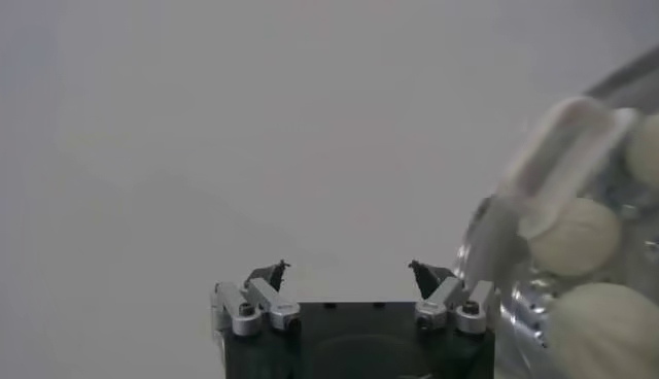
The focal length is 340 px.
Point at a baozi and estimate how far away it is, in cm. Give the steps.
Pixel: (577, 236)
Endpoints: (547, 270), (610, 211)
Size in the image = sqrt((610 - 547)^2 + (270 - 211)^2) = 86 px
Physical size ≈ 7.6 cm
Depth = focal length * physical size / size in the image = 340 * 7.6 / 86 = 30.0 cm
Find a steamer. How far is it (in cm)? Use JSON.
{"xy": [484, 247], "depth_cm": 33.9}
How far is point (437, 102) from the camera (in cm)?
57.2
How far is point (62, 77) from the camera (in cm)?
53.8
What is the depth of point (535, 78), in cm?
57.1
